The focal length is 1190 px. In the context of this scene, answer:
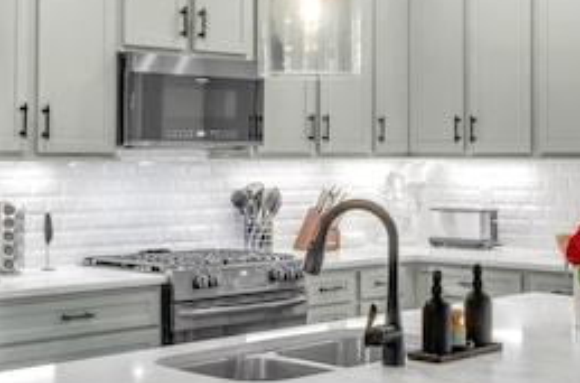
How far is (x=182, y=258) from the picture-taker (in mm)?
5163

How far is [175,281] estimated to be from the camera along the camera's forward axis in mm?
4819

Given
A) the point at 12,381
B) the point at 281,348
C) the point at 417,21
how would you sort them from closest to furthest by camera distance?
the point at 12,381 → the point at 281,348 → the point at 417,21

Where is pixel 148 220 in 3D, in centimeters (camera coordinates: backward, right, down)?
(-566, -66, 14)

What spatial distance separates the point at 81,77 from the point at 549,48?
2238 millimetres

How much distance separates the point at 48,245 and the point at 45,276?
305 millimetres

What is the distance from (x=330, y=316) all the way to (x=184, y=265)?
1014mm

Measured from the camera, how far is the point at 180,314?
4.83m

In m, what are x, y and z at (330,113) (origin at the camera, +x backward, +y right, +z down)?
(-6.06, 0.21, -0.40)

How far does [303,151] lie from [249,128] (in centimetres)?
46

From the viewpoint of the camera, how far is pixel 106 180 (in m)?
5.51

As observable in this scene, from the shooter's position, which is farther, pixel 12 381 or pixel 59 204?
pixel 59 204

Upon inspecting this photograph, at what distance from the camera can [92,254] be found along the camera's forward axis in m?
5.45

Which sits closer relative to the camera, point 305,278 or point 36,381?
point 36,381

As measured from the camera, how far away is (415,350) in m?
3.11

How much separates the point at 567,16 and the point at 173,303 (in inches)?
92.4

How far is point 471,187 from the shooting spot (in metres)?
6.58

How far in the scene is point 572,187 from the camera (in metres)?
6.08

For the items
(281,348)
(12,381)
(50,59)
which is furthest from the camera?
(50,59)

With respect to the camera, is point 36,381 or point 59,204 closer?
point 36,381

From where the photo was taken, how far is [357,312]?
19.1 ft

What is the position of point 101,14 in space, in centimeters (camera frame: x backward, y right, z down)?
(-507, -79, -75)

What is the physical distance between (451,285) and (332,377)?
316 cm
